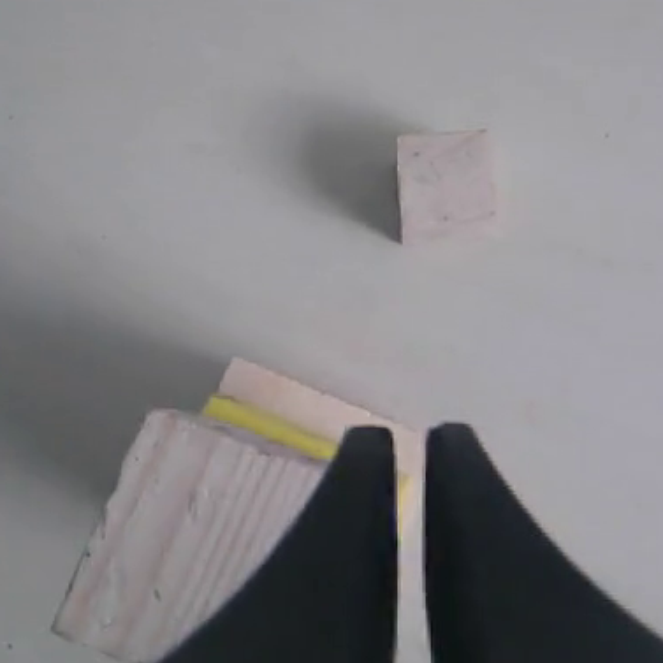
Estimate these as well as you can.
The real-world width of the smallest cube at x=447, y=185 is close to 3.9 cm.
The smallest cube at x=447, y=185 is at a depth of 35.7 cm.
